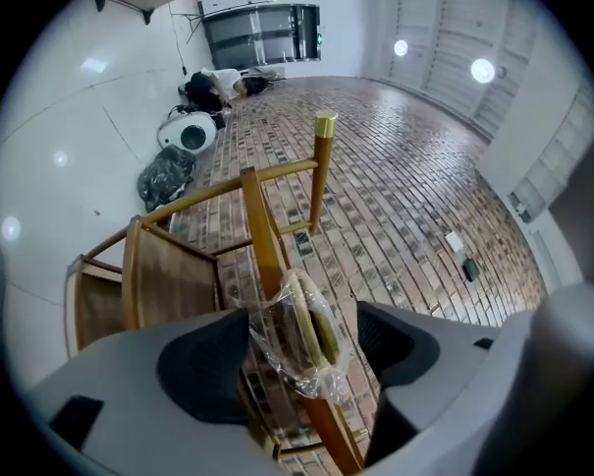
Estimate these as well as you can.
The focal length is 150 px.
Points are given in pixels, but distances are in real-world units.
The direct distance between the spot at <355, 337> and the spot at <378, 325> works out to 44.9 cm.
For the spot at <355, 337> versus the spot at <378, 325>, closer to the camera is the spot at <378, 325>.
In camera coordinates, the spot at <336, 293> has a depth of 46.2 cm.
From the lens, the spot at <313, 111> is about 122.1 cm away.
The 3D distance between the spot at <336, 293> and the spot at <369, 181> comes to 58.0 cm.
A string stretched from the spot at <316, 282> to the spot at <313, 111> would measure 160.8 cm.
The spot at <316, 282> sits 48.3 cm from the camera.
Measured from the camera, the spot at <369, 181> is 68.8 cm away.
